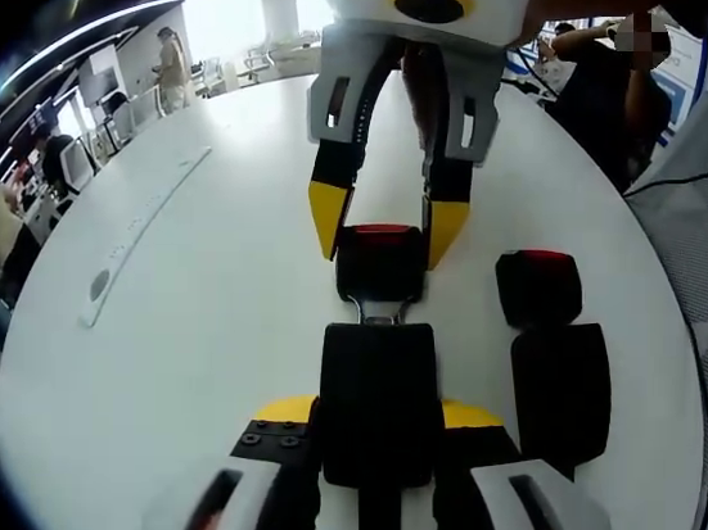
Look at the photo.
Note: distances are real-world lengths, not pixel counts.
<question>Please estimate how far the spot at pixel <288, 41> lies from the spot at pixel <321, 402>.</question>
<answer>Approximately 3.90 m</answer>
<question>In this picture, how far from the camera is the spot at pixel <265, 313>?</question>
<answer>Approximately 0.16 m</answer>
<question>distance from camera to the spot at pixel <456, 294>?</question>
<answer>Approximately 0.15 m</answer>
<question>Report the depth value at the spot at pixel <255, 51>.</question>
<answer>Approximately 2.53 m</answer>
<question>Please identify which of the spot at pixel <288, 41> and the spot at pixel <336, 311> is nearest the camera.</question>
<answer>The spot at pixel <336, 311></answer>
